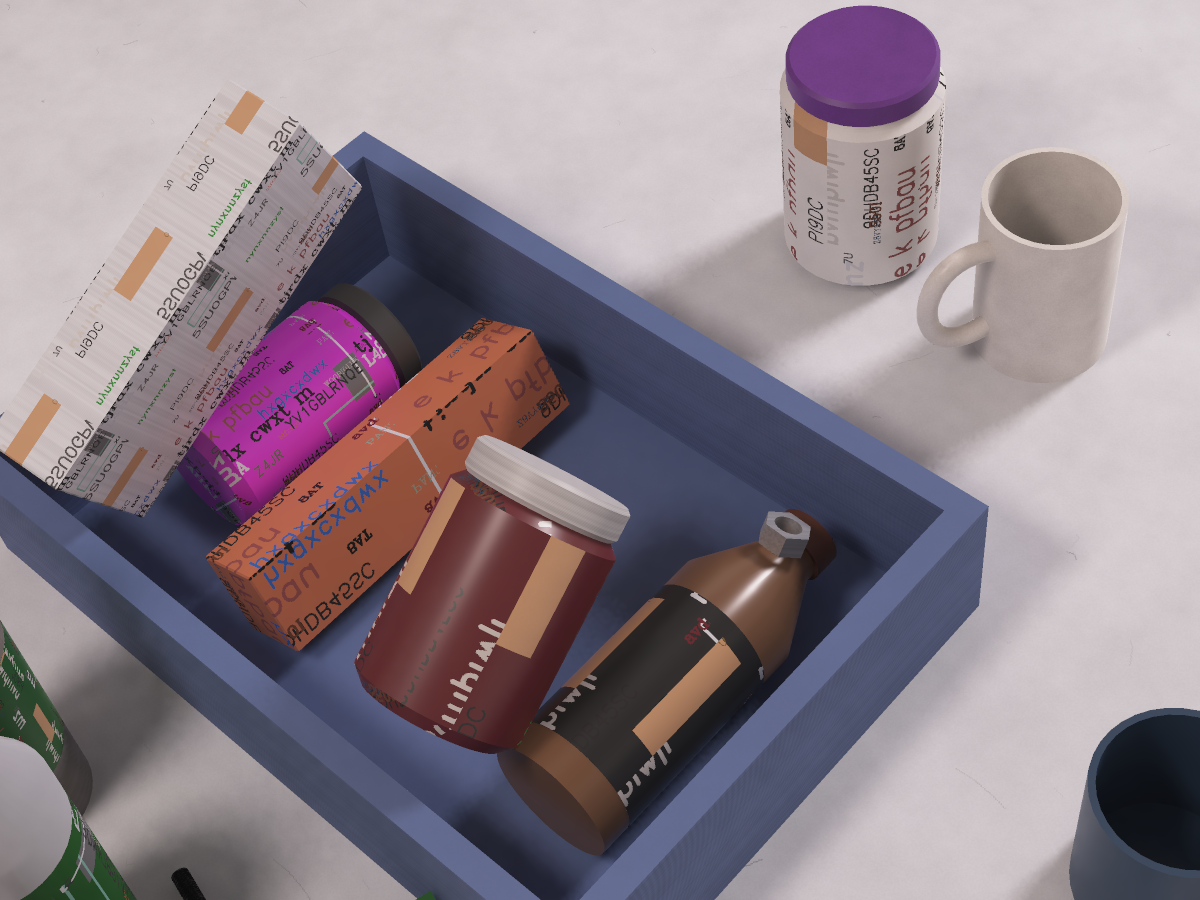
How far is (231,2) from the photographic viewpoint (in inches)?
46.57

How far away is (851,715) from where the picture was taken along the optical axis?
0.811 metres

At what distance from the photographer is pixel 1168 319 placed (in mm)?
959

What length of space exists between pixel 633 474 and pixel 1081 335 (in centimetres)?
22.0

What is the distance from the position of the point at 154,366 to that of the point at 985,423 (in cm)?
38.8

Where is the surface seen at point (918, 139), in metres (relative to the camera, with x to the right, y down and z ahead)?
(0.149, -0.145, 0.917)

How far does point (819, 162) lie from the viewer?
0.928 metres

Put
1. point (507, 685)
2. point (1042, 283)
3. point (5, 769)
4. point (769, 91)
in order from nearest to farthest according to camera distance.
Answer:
1. point (5, 769)
2. point (507, 685)
3. point (1042, 283)
4. point (769, 91)

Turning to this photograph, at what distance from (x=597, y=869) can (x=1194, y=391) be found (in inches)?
14.53

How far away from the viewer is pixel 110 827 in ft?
2.769

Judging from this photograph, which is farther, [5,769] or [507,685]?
[507,685]

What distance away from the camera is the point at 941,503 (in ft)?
2.670

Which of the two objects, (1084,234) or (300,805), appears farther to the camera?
(1084,234)

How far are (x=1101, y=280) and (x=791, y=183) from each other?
0.159 meters

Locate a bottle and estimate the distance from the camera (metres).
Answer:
(661,689), 0.790 metres

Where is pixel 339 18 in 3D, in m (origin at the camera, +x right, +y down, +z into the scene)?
(-0.155, -0.256, 1.163)

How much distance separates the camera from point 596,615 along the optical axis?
2.896 ft

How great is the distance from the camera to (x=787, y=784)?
793 millimetres
